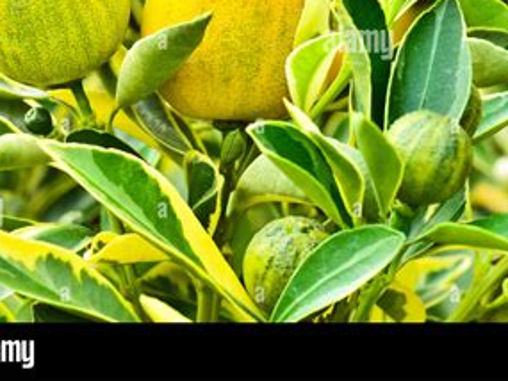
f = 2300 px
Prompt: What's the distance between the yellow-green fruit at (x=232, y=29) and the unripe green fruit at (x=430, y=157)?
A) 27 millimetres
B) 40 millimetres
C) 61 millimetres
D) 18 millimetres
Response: C) 61 millimetres

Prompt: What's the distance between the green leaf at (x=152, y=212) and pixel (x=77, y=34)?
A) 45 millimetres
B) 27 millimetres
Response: A) 45 millimetres

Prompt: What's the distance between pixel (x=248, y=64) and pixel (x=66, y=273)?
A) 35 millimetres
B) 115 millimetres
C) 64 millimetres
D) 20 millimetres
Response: C) 64 millimetres

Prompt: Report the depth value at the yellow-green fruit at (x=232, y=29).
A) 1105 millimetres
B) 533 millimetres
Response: B) 533 millimetres

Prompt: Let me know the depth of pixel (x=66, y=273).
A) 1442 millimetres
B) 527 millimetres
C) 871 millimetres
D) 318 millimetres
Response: B) 527 millimetres

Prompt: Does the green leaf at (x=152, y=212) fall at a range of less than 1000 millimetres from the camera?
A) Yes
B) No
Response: A) Yes

